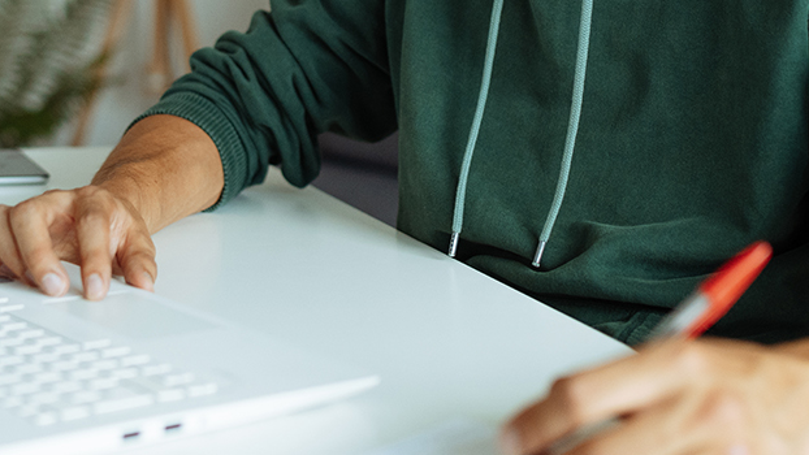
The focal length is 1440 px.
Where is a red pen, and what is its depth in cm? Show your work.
Position in the image: (714, 294)
Edges: (650, 339), (770, 246)
Apparent span = √((770 - 650)² + (339 - 246)²) = 152 px
Physical span ≈ 7.9 cm
Depth = focal length × physical span / apparent span = 1440 × 7.9 / 152 = 74.8 cm
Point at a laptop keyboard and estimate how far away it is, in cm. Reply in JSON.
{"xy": [46, 360], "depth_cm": 90.5}
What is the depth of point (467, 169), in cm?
148.7
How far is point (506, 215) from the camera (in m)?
1.441
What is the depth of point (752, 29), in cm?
125.6
